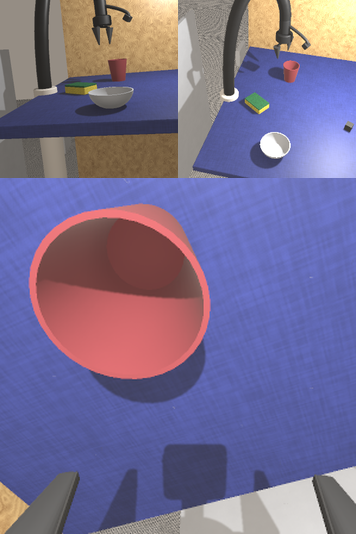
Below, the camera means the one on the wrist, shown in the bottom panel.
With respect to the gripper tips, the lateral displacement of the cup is fifty-four millimetres left.
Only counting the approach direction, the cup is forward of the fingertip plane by one hundred forty-five millimetres.
